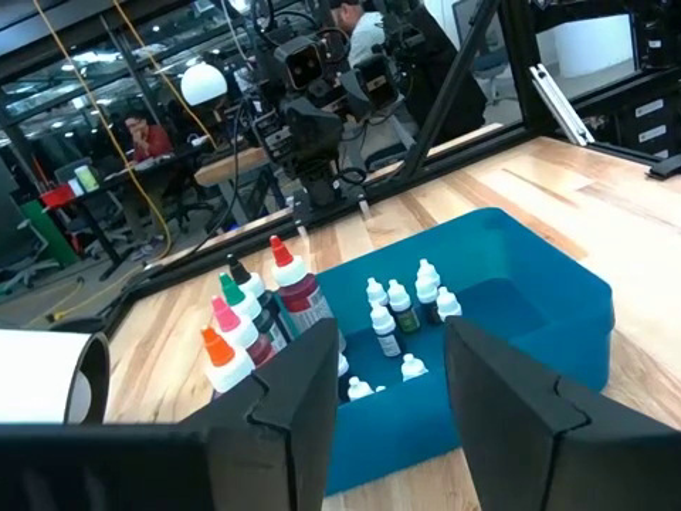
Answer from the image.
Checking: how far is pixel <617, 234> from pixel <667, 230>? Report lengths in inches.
About 1.5 in, straight-line.
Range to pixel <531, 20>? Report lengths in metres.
It's roughly 0.681 m from the lens.
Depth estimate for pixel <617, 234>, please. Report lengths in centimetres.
I'd estimate 41.4 cm.
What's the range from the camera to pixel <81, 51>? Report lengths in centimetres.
About 324.7 cm.
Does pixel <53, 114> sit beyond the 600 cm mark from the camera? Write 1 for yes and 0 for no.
0
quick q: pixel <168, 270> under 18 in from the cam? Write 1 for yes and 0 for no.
0
